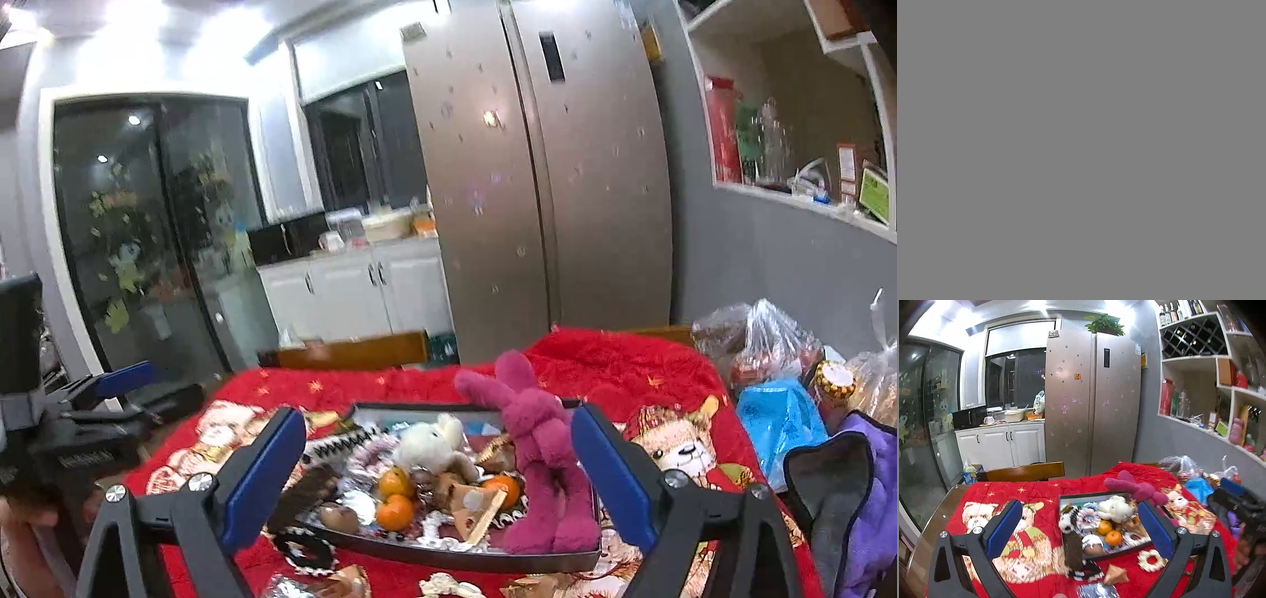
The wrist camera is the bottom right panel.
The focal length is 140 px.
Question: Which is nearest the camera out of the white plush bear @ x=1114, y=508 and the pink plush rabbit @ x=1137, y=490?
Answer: That would be the white plush bear.

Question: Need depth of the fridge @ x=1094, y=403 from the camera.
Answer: The depth is 118.7 cm.

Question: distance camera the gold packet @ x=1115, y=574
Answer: About 20.3 cm from the camera.

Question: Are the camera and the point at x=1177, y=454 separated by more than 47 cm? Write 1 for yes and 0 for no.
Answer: 1

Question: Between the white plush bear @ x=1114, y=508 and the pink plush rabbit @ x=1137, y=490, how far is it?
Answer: Around 10.9 cm, point to point.

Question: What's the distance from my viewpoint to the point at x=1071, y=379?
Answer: The camera is 106.8 cm from the point at x=1071, y=379.

